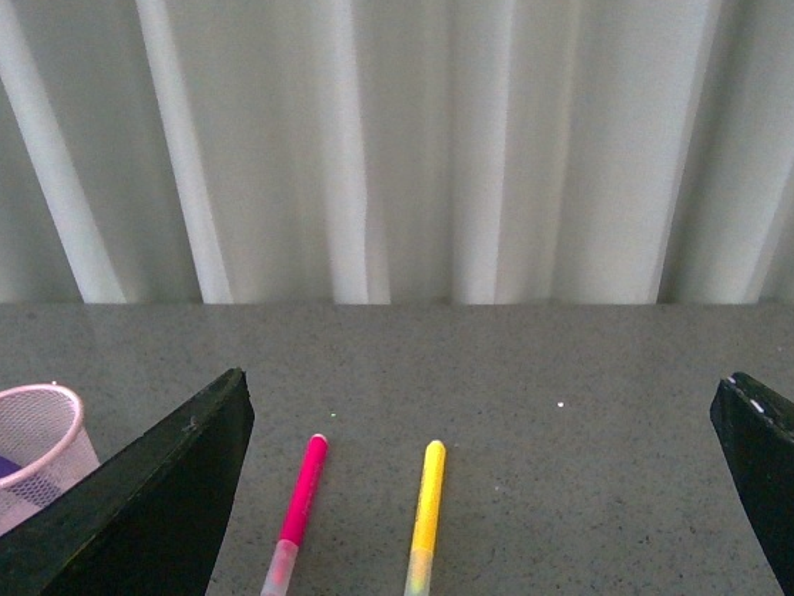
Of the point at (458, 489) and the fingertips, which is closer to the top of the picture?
the fingertips
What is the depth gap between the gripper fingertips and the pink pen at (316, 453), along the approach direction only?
23 centimeters
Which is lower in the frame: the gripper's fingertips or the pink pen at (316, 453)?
the pink pen at (316, 453)
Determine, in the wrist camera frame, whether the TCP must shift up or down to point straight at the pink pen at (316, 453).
down
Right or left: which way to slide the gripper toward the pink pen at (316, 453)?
left
